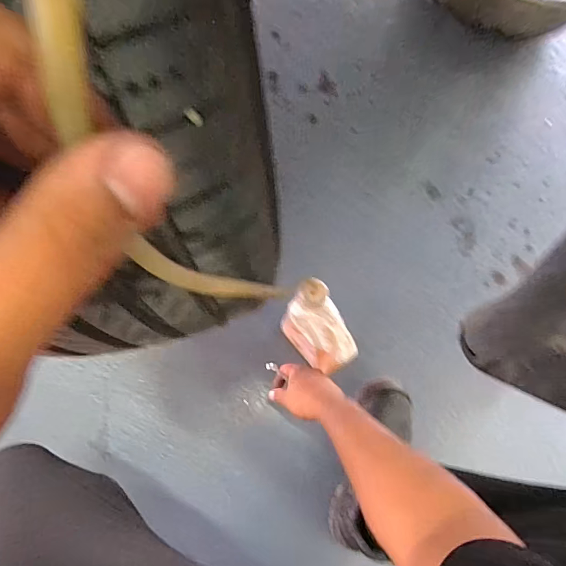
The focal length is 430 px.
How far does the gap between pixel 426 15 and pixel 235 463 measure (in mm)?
1036

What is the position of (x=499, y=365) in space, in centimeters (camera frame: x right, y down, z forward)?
(11.1, 4.5, 21.4)

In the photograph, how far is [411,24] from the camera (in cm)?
105.5

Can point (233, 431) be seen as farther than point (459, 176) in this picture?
No

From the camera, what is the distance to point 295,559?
2.135 feet

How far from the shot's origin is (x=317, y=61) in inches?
41.27

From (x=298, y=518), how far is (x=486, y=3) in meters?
1.151

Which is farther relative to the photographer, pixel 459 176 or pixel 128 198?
pixel 459 176

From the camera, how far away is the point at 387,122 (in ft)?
3.159

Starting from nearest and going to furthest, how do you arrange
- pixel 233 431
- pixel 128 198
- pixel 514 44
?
pixel 128 198, pixel 233 431, pixel 514 44

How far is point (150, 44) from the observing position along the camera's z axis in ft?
0.442

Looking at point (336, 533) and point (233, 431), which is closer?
point (336, 533)

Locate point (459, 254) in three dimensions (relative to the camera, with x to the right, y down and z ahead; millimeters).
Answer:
(355, -46, 884)

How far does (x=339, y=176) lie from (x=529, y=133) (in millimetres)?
423

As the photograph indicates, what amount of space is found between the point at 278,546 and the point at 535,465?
0.455 metres

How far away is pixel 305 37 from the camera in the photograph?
3.439 ft

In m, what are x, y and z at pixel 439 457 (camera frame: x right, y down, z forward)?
(0.305, 0.346, 0.784)

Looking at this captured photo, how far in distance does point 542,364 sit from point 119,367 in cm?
71.4

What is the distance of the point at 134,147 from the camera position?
99mm

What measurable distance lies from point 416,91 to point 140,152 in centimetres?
105.3

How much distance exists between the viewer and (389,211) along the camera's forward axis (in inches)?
36.22

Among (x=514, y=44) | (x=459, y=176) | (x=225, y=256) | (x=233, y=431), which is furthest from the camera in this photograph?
(x=514, y=44)

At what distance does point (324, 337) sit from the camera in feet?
2.182
